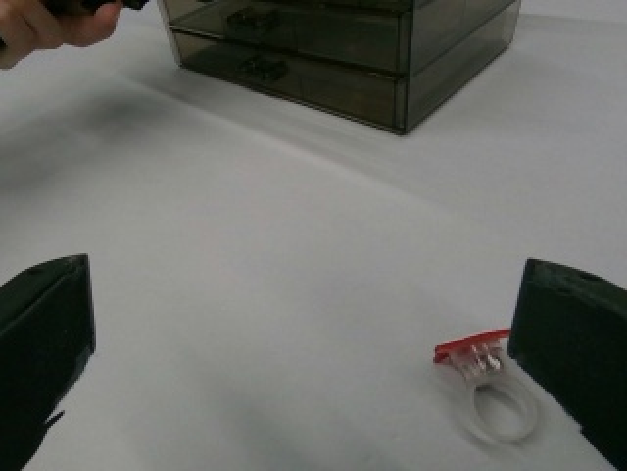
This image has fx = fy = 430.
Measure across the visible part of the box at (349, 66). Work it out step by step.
Actual size ≈ 23.3 cm
Edge pixels: (187, 66), (482, 66)
Size in the image = 482 - 187 = 295 px
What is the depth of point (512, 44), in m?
0.300
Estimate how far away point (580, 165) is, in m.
0.202
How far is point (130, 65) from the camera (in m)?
0.413
